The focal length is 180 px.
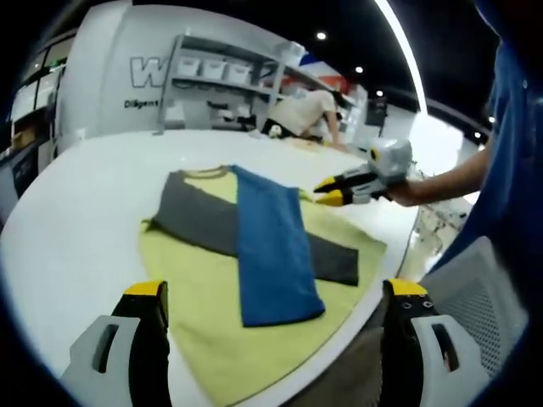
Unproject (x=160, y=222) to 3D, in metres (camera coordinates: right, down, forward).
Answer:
(-0.160, 0.027, 0.215)

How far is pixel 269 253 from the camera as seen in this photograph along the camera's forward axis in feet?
0.77

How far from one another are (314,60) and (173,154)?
14.061 feet

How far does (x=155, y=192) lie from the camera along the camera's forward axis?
29.9 cm

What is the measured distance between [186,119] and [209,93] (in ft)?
4.10

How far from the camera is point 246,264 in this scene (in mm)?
209

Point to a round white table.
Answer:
[85, 195]

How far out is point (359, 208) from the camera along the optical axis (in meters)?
0.47

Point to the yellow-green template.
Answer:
[212, 326]

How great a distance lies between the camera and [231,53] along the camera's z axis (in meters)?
1.96

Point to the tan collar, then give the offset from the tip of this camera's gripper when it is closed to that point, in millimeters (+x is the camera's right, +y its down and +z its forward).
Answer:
(208, 174), offset (-164, -122, 298)

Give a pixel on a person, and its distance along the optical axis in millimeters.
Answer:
[310, 114], 1529 millimeters

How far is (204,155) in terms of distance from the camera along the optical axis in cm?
56.3

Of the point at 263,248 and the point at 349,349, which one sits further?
the point at 263,248

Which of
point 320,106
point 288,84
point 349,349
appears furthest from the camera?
point 288,84

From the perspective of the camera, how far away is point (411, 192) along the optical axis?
27.1 centimetres

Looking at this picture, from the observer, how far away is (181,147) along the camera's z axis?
1.944ft

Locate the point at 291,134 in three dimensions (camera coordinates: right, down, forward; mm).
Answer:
(144, -623, 1546)

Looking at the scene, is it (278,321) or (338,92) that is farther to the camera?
(338,92)

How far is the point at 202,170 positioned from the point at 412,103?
5954mm

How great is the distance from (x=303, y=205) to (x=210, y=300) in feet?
0.93

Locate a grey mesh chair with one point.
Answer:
(475,288)
